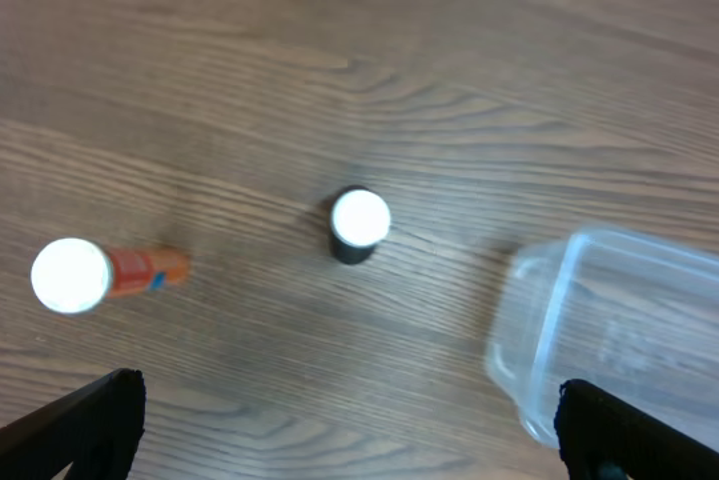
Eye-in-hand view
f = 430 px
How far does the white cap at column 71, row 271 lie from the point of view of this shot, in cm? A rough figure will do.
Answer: 20 cm.
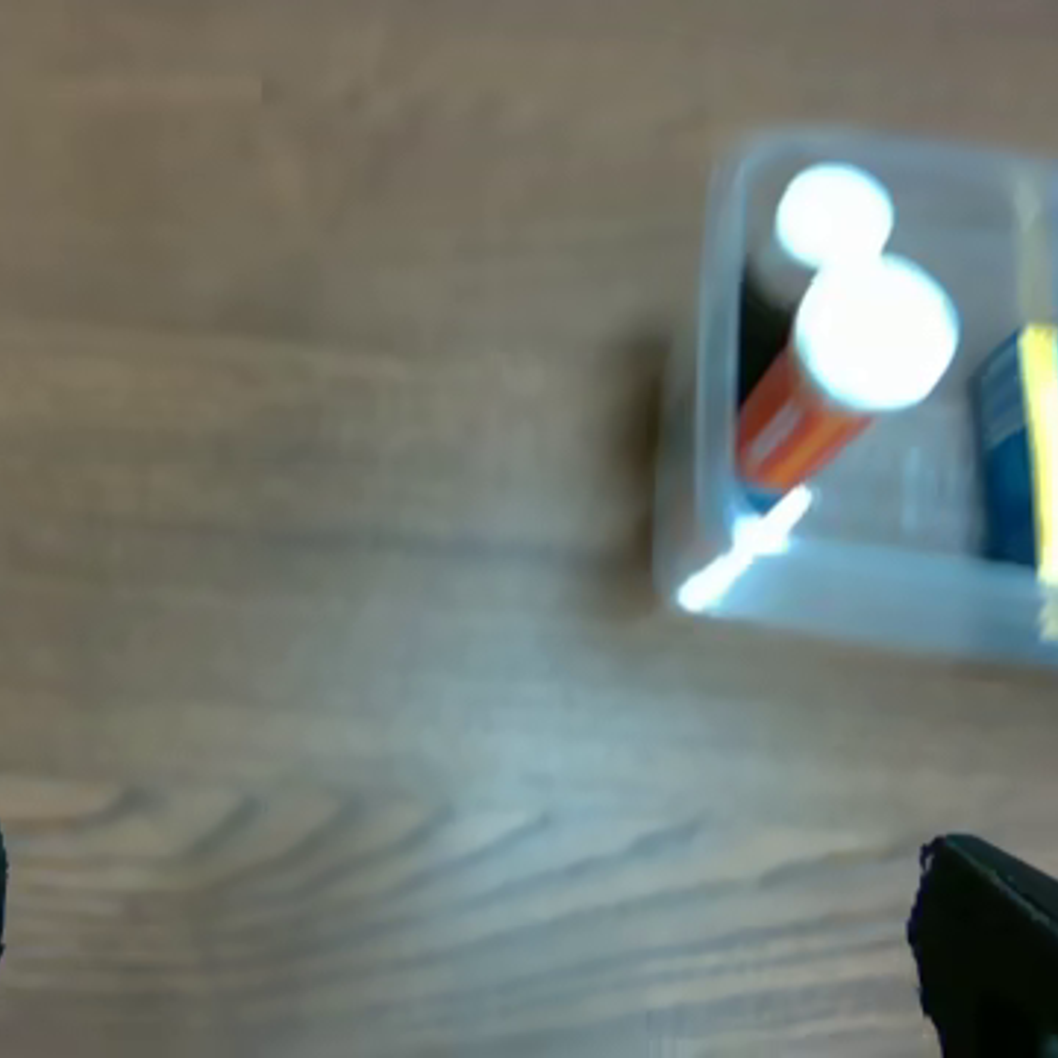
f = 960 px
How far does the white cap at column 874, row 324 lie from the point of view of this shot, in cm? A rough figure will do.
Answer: 21 cm.
